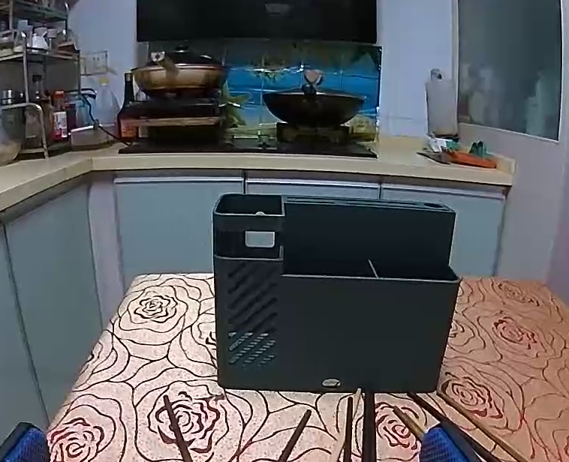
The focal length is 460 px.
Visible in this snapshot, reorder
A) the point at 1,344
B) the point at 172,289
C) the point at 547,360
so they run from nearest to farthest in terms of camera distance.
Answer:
1. the point at 547,360
2. the point at 172,289
3. the point at 1,344

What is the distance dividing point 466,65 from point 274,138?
0.787 metres

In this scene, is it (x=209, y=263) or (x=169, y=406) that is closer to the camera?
(x=169, y=406)

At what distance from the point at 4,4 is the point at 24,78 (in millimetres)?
275

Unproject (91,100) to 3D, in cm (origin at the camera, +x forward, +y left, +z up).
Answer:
(165.7, 73.3, 53.3)

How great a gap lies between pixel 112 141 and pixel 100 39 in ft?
1.470

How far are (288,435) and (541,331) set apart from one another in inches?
15.32

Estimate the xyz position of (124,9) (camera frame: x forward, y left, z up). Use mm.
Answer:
(1609, 594, 902)

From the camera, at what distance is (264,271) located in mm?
372

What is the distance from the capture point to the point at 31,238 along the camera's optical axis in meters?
0.913

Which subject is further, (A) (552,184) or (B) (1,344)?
(A) (552,184)

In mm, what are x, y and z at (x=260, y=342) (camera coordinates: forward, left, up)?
(390, 20, -96)

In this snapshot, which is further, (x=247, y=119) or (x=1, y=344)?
(x=247, y=119)

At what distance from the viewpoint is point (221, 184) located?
4.074ft

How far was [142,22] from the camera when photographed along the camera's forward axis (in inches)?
59.50

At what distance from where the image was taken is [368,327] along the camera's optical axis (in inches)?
15.16

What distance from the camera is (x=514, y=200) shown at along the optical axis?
3.950 feet

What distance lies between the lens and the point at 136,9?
149.9 centimetres

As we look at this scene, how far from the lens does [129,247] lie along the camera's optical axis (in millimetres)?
1292

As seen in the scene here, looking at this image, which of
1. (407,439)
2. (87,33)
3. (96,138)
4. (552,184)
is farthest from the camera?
(87,33)

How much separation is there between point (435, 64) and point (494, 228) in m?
0.760

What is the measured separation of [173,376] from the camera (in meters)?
0.418

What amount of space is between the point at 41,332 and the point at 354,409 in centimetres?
85.1
